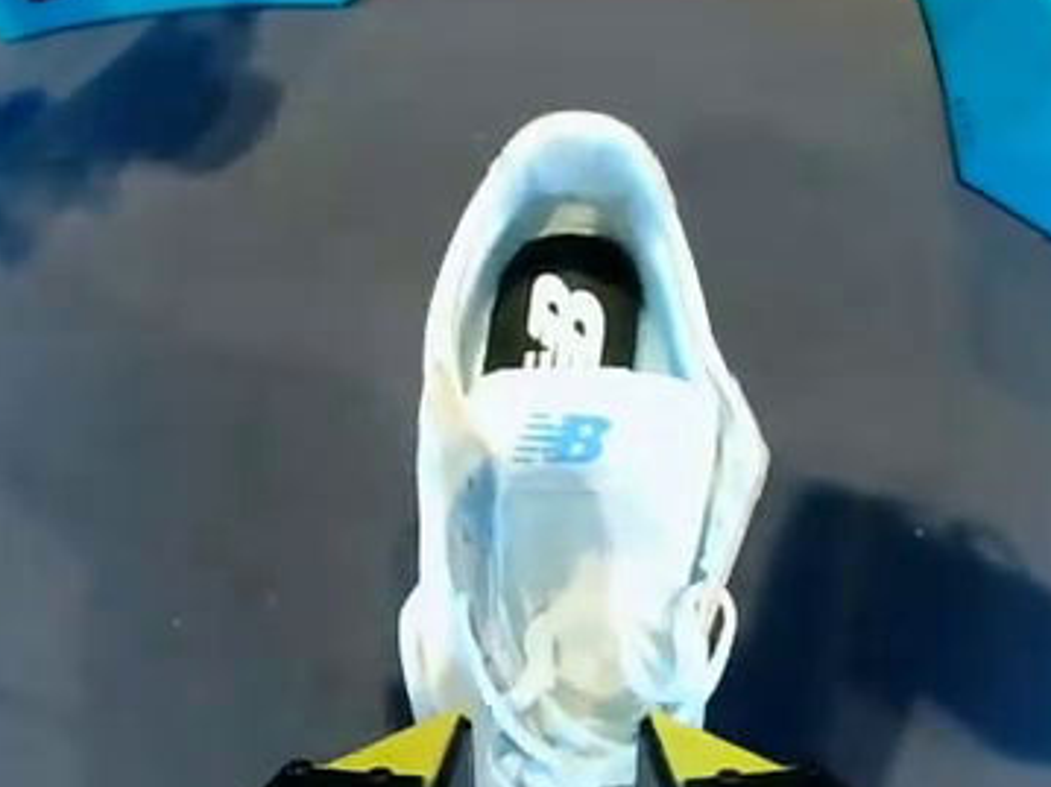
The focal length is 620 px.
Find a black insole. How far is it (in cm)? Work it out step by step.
Location: (569, 296)
Edges: (494, 303), (644, 300)
Apparent span = sqrt((644 - 494)^2 + (303 - 300)^2) = 150 px
Physical span ≈ 4.7 cm
Depth = focal length * physical span / apparent span = 620 * 4.7 / 150 = 19.4 cm
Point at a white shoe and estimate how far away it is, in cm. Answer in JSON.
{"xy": [589, 443], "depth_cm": 14.6}
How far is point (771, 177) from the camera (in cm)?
28.9
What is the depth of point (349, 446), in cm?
25.0
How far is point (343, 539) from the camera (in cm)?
24.6
